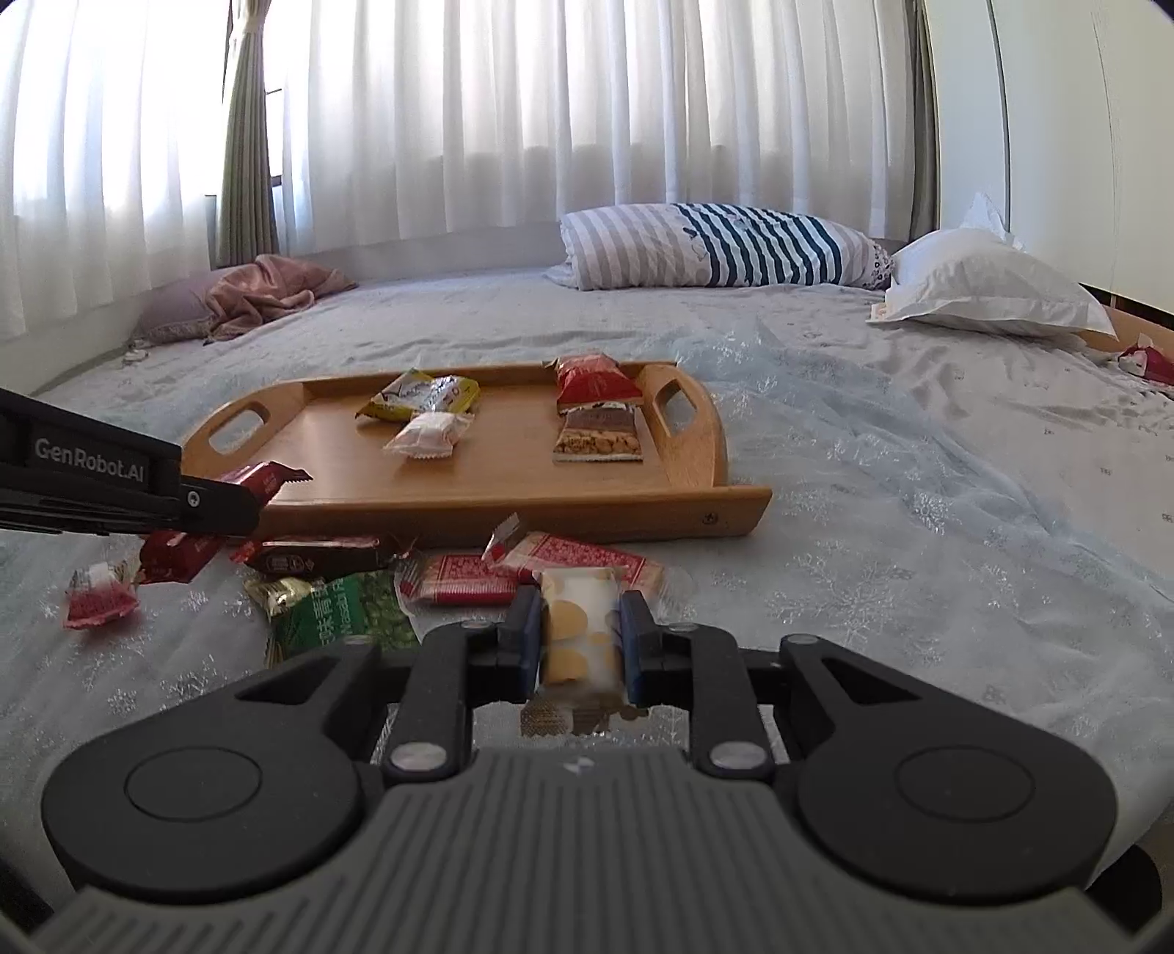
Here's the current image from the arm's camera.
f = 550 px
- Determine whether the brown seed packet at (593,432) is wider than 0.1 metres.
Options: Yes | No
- No
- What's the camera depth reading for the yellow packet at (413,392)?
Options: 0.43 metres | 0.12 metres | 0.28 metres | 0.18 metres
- 0.43 metres
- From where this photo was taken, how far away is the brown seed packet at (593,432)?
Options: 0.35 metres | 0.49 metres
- 0.35 metres
